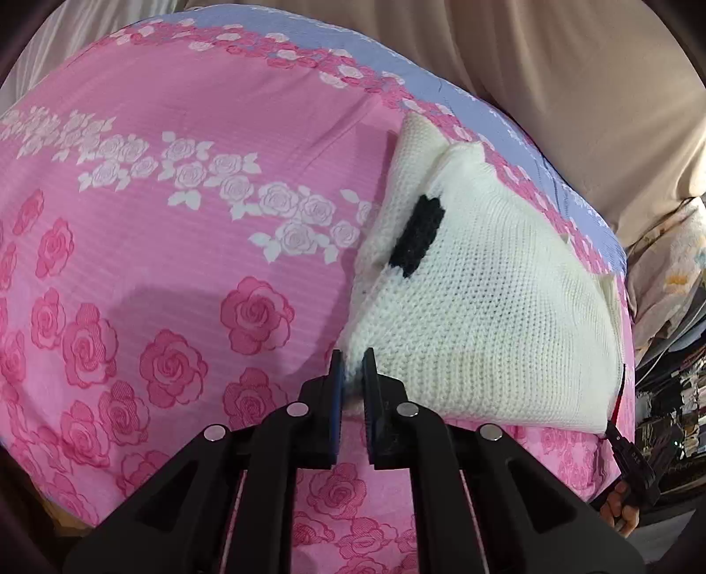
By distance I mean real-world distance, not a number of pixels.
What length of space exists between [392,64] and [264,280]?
0.43 metres

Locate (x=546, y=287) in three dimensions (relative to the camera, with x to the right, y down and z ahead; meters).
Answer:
(0.172, 0.000, 0.193)

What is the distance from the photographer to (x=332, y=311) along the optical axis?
0.14m

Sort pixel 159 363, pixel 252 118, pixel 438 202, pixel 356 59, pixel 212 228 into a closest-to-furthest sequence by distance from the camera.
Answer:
pixel 159 363 < pixel 212 228 < pixel 438 202 < pixel 252 118 < pixel 356 59

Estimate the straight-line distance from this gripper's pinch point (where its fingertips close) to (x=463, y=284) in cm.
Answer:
8.4

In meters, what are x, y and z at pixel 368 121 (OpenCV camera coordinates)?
(0.018, -0.167, 0.237)

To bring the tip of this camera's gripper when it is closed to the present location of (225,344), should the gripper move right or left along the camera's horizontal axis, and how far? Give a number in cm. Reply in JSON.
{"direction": "left", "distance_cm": 5.8}

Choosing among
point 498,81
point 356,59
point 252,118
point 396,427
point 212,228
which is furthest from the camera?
point 498,81

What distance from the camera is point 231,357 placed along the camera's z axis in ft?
0.37

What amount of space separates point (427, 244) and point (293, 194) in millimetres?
89

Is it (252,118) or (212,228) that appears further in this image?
(252,118)

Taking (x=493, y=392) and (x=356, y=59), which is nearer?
(x=493, y=392)

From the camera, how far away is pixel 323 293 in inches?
5.76

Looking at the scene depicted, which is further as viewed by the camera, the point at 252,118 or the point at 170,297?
the point at 252,118

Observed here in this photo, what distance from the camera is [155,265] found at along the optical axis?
11.2 cm

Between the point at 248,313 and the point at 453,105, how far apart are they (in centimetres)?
47.8

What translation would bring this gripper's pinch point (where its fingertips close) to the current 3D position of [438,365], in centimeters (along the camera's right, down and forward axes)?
(4.6, 0.6, 0.3)

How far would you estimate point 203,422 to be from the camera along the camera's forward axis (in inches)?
3.79

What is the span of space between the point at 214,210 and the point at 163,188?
4.0cm

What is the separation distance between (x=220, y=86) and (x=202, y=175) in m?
0.13

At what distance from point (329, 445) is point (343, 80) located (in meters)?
0.35

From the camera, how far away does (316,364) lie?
12.9 centimetres

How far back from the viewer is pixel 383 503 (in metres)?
0.11

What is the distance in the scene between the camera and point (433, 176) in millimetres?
175

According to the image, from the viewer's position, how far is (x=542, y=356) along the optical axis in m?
0.16

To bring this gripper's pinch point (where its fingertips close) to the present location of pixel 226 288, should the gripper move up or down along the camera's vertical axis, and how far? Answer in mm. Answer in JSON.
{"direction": "up", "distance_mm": 34}

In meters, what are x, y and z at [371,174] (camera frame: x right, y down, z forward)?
(0.016, -0.089, 0.202)
